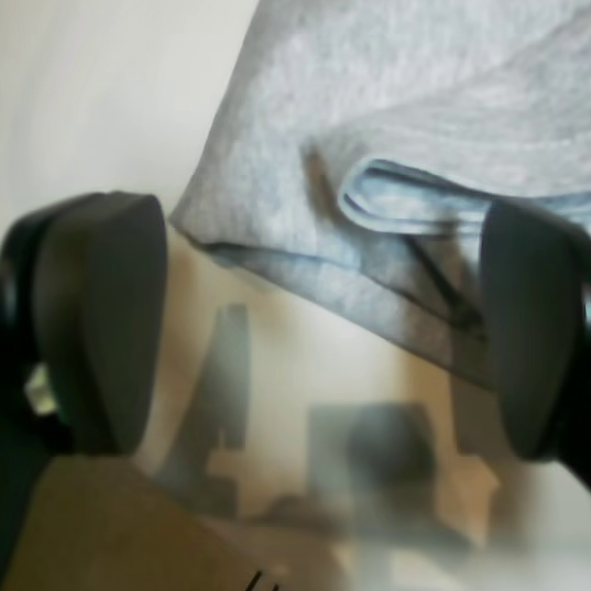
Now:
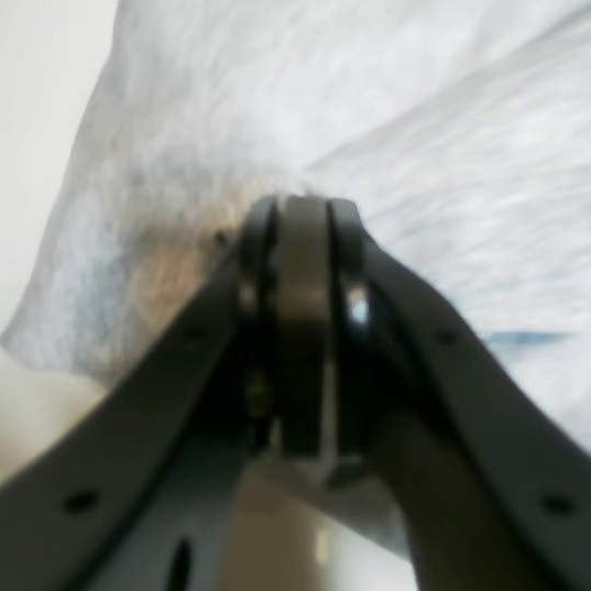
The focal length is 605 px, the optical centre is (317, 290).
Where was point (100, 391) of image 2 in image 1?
[253, 285]
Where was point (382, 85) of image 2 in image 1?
out of view
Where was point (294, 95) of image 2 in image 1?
out of view
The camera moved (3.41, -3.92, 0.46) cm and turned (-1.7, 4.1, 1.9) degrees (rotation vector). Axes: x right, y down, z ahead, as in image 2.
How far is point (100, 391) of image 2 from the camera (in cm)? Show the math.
In image 1: (253, 285)
Lens distortion: small
Without the rotation = (253, 285) rotated by (1.7, -4.1, -1.9) degrees = (208, 270)
Disparity in y = 270 - 391 = -121 px
Pixels from centre = 270 - 290 = -20 px
Depth = (focal length * move down - pixels from centre * move ahead) / disparity = (605 * (-3.92) - (-20) * 0.46) / (-121) = (-2371.6 - (-9.2)) / (-121) = -2362.4 / (-121) = 19.5 cm
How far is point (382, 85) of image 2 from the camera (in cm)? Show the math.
In image 1: out of view, so can't triangulate
Estimated depth ~ 14.2 cm
